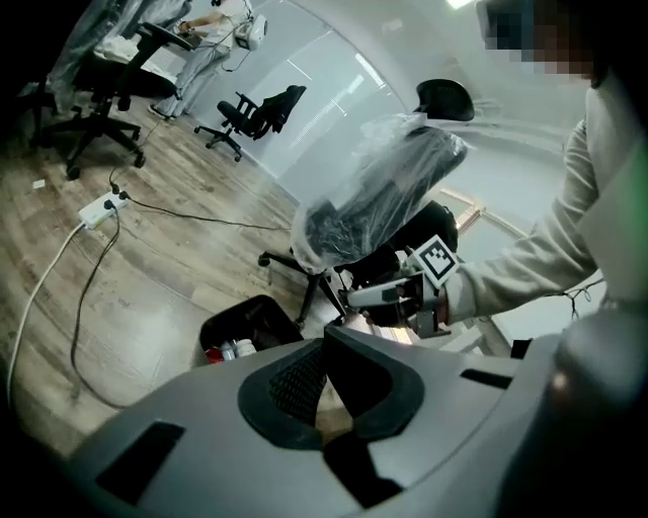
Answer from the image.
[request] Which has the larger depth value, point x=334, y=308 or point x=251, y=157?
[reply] Point x=251, y=157.
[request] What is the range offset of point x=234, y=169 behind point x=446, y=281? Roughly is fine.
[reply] Around 1.1 m.
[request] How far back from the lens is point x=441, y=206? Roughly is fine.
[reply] Around 0.7 m.
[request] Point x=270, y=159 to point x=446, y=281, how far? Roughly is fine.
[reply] Around 2.5 m.
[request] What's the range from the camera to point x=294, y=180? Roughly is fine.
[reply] Around 2.2 m.
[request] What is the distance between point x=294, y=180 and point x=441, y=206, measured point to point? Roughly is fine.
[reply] Around 2.1 m.
